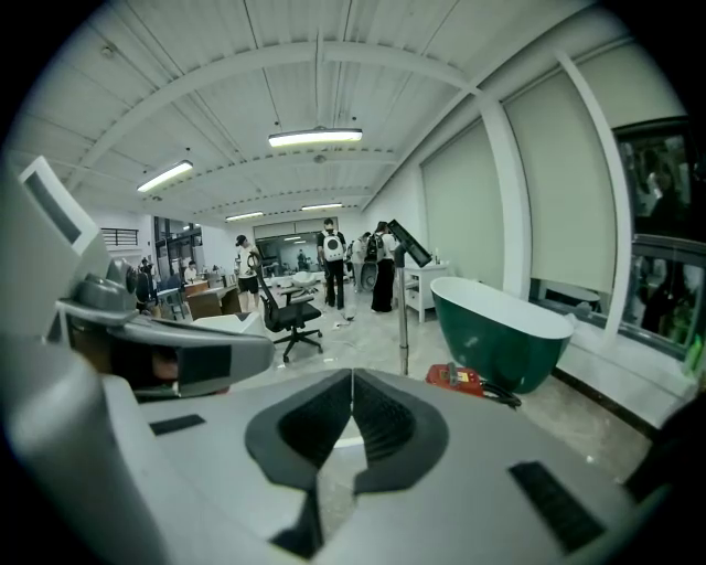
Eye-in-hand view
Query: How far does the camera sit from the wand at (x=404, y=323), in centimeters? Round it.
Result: 64 centimeters.
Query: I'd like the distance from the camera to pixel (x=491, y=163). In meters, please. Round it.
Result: 1.29 meters.
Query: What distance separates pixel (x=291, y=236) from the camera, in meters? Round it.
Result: 4.59 meters.
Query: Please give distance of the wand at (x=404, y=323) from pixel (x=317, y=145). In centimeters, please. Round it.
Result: 305 centimeters.
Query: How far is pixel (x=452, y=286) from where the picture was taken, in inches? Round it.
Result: 64 inches.
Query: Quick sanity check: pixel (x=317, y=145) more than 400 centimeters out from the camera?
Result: No.
